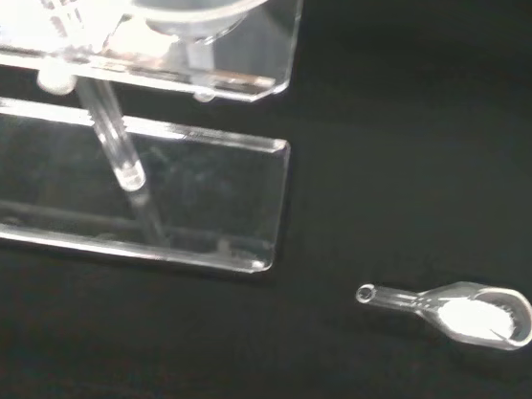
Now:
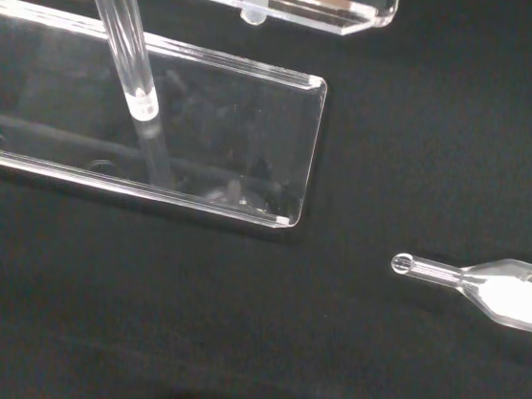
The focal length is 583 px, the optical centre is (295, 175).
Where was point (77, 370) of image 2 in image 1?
out of view
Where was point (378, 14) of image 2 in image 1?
[276, 83]
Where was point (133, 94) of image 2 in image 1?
[120, 168]
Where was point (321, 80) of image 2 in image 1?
[284, 143]
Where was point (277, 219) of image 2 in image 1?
[253, 264]
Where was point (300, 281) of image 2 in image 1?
[277, 318]
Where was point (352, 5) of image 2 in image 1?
[258, 79]
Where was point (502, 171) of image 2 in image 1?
[451, 206]
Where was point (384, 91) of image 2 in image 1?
[341, 146]
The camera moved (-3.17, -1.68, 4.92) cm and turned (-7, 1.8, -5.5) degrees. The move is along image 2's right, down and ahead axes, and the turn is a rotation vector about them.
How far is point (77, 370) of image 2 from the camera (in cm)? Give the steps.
In image 1: out of view, so can't triangulate
Depth by eye ~ 29.0 cm
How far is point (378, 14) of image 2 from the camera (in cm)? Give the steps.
In image 1: (276, 83)
Lens distortion: small
Corrected for the turn = (276, 83) rotated by (7, -1.8, 5.5) degrees = (270, 6)
Parallax in x = 270 - 378 = -108 px
Pixels from centre = 270 - 295 = -25 px
Depth = (focal length * move right - pixels from centre * move ahead) / parallax = (583 * (-3.17) - (-25) * 4.92) / (-108) = (-1848.11 - (-123)) / (-108) = -1725.11 / (-108) = 16.0 cm
